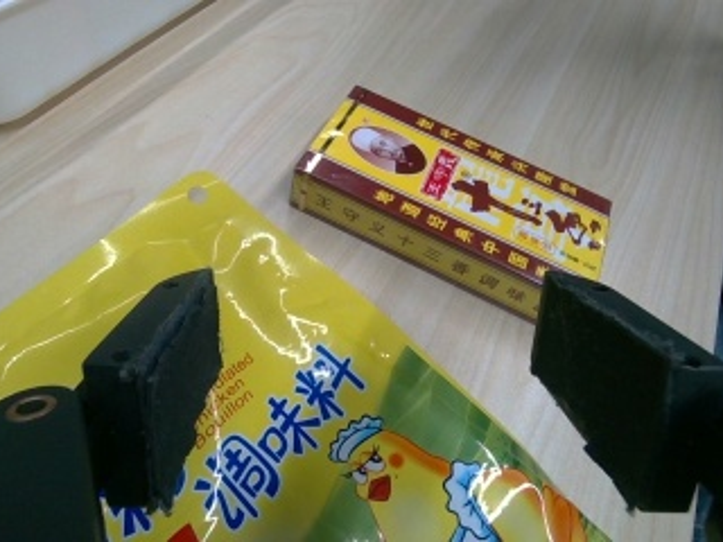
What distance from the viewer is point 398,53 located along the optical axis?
0.272 meters

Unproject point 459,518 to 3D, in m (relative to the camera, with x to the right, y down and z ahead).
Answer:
(0.027, 0.068, 0.135)

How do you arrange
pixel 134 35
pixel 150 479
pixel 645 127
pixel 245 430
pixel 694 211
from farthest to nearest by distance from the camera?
pixel 645 127, pixel 694 211, pixel 134 35, pixel 245 430, pixel 150 479

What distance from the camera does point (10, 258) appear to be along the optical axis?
6.55 inches

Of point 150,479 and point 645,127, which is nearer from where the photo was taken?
point 150,479

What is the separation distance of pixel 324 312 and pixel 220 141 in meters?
0.100

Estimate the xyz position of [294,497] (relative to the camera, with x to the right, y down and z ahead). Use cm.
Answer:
(-1.8, 6.1, 13.0)

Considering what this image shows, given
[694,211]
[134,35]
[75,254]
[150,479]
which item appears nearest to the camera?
[150,479]

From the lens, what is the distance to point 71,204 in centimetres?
18.2

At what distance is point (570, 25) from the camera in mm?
324

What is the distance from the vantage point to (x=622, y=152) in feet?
0.881

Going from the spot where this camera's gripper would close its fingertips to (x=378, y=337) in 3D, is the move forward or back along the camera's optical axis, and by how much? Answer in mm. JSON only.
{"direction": "forward", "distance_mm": 51}

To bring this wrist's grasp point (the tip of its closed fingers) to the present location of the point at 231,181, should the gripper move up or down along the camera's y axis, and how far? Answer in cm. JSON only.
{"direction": "up", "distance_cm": 4.5}

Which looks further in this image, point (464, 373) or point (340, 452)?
point (464, 373)

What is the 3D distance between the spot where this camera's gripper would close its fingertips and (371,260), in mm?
85

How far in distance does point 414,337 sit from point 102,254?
11.4cm

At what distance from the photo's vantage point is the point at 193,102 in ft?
0.728

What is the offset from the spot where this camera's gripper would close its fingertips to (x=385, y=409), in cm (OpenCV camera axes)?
(0.4, 3.5, 3.6)

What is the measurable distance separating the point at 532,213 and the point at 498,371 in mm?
63

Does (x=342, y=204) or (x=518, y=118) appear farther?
(x=518, y=118)

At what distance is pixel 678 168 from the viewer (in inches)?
10.73

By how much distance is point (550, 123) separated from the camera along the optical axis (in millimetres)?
268

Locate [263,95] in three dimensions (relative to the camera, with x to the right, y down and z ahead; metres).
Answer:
(-0.048, -0.084, 0.234)

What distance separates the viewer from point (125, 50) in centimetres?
23.0

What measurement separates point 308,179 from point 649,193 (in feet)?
0.593

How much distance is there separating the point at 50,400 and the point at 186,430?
0.021 meters

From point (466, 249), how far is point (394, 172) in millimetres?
42
